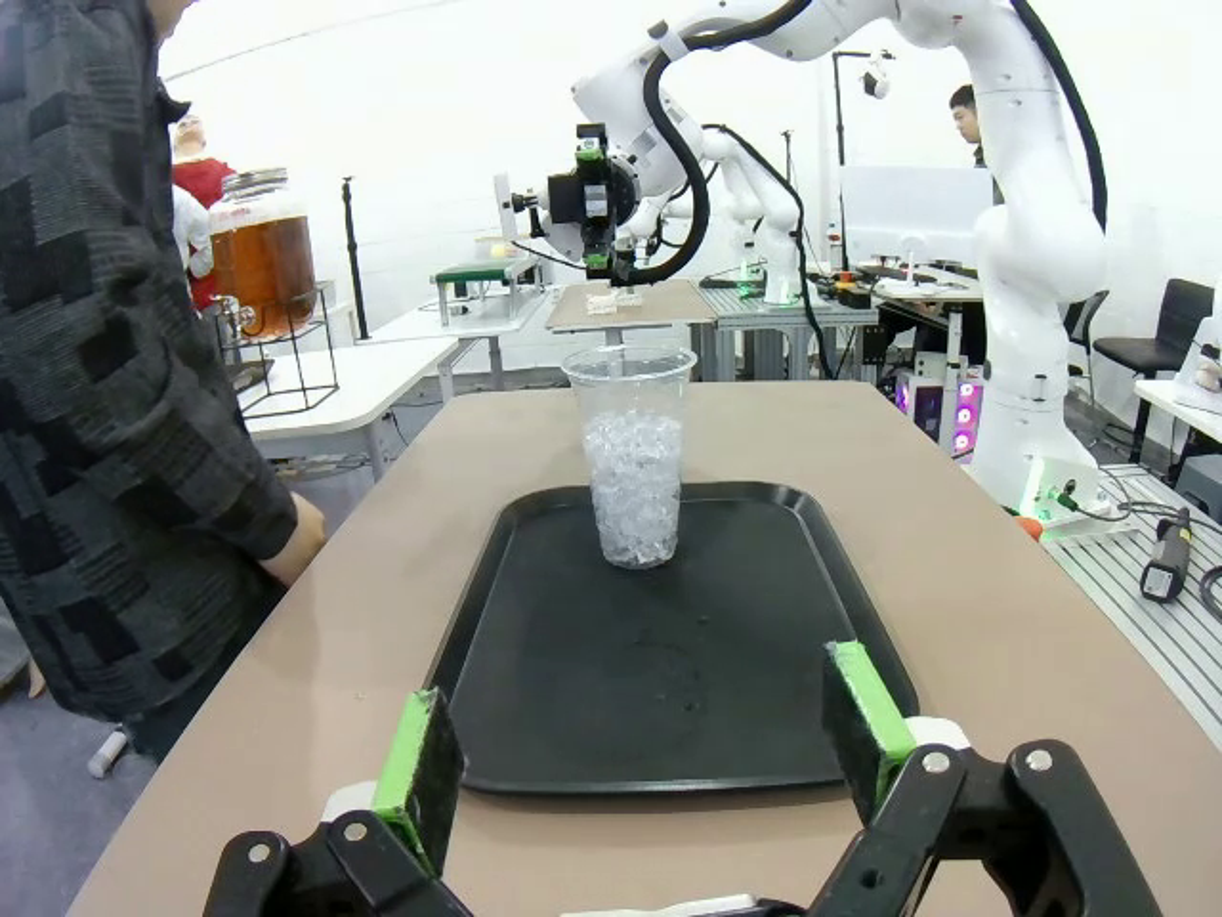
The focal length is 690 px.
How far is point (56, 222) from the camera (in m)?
0.308
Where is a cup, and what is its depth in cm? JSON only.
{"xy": [631, 469], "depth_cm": 45.3}
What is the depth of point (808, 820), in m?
0.280
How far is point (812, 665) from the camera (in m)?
0.382
